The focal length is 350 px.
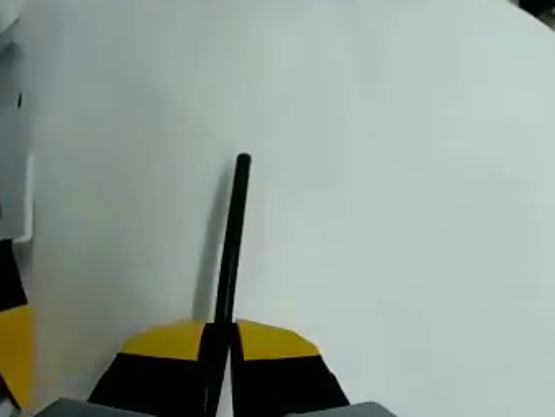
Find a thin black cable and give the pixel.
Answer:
(233,228)

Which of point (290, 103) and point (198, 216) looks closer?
point (198, 216)

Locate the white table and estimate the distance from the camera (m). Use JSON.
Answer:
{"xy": [405, 122], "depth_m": 0.205}

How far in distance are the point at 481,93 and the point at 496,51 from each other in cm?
9.8

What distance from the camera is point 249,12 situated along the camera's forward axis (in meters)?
0.206

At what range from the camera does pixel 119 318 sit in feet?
0.414

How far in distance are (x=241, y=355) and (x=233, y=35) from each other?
0.596 ft

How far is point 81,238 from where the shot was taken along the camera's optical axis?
13.2 cm

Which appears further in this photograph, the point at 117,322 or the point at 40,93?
the point at 40,93

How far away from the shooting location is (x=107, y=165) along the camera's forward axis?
14.6 centimetres

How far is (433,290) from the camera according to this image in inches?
6.69

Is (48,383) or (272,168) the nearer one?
(48,383)

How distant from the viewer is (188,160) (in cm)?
15.8

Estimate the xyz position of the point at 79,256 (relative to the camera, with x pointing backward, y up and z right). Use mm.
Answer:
(-129, -23, -81)

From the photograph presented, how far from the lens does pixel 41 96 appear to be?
147 mm

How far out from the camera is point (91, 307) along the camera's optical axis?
0.124 meters

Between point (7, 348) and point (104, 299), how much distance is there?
1.88 inches

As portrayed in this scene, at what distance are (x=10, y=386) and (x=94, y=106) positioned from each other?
0.138 metres

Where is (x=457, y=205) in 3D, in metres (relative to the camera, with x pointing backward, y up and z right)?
(-0.194, -0.002, 0.111)
